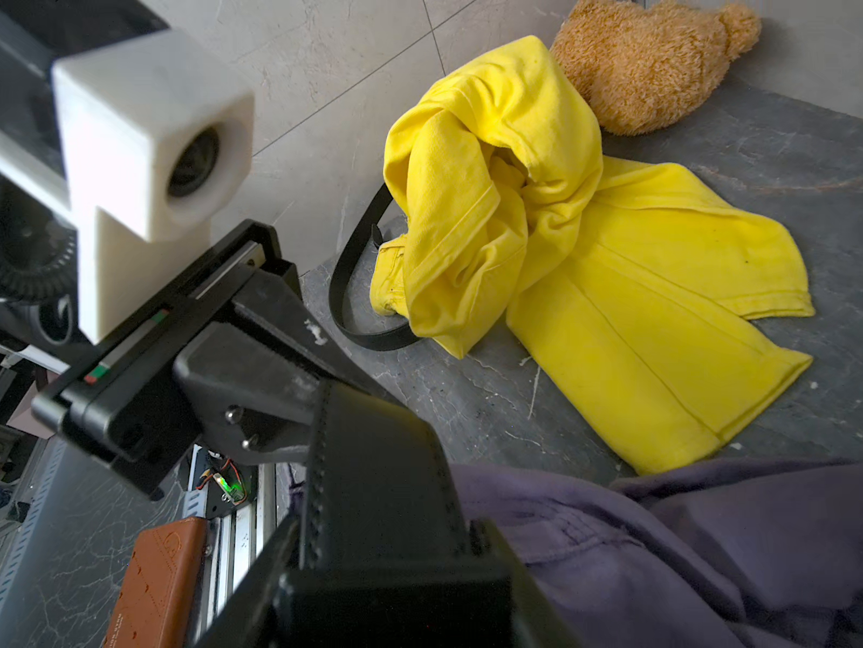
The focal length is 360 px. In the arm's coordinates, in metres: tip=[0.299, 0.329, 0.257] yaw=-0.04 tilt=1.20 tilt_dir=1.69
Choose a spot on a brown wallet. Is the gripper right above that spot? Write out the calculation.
Brown wallet: at (153, 606)
Going straight down, the gripper lands at: (394, 531)
Offset right in the image: about -0.364 m
Offset up in the image: about 0.012 m (measured parallel to the ground, though from here the point appears below the landing spot)
Image right, in the arm's axes = (cos(yaw), sin(yaw)) = (cos(-0.04), sin(-0.04)) = (0.999, -0.040)
Image up, in the arm's axes = (-sin(yaw), cos(yaw)) = (0.040, 0.999)
Move = offset right * image right + offset up * image up = -0.364 * (0.999, -0.040) + 0.012 * (0.040, 0.999) = (-0.363, 0.027) m
New position = tip + move = (0.299, 0.329) + (-0.363, 0.027) = (-0.064, 0.356) m
Distance to move = sqrt((-0.363)^2 + 0.027^2) = 0.364 m
Lined up (within 0.02 m)? 0.364 >= 0.02, so no
